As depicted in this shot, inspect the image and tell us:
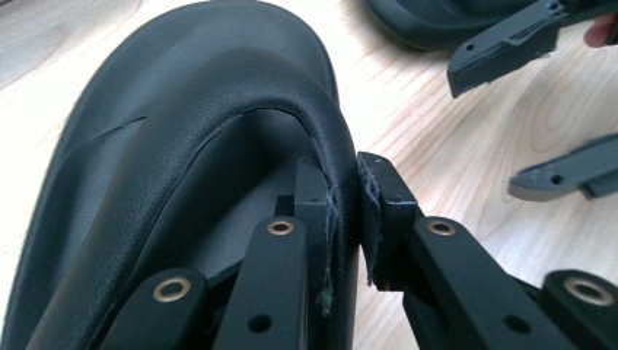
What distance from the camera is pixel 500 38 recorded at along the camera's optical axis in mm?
114

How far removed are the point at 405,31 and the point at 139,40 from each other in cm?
13.8

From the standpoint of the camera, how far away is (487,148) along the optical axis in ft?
0.609

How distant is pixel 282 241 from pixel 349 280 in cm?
3.0

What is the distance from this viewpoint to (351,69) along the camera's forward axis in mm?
184

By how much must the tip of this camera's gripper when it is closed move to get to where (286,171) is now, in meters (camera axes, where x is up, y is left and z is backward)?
(0.003, 0.018, -0.008)

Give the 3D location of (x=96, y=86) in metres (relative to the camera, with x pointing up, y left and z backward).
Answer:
(0.033, 0.080, -0.118)

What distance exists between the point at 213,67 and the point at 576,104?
244mm

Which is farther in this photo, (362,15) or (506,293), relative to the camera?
(362,15)

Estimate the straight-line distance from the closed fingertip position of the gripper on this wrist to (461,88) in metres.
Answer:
0.068

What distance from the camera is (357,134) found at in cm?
17.1

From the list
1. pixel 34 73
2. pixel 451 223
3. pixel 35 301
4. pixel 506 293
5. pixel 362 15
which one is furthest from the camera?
pixel 362 15

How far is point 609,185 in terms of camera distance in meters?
0.098

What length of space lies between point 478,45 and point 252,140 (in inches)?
3.70

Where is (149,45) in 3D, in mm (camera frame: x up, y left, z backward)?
(54, 67, -132)

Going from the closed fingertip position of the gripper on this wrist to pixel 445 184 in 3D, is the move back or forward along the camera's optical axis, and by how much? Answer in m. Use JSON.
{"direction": "forward", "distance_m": 0.060}

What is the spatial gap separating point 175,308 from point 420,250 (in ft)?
0.163

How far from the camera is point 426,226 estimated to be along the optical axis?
0.239 feet

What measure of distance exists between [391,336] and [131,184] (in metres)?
0.125

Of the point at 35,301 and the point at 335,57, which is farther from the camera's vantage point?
the point at 335,57

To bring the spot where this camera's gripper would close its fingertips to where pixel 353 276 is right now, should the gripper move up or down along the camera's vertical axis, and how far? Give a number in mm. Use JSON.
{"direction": "down", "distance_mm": 27}

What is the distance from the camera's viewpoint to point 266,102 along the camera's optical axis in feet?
0.275

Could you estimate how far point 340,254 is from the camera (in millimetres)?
85

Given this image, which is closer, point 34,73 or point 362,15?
point 34,73

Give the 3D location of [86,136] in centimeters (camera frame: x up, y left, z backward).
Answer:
(1.4, 8.0, -11.3)

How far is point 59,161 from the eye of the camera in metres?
0.109

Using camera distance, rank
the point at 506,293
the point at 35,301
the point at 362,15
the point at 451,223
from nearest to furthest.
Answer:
1. the point at 506,293
2. the point at 451,223
3. the point at 35,301
4. the point at 362,15
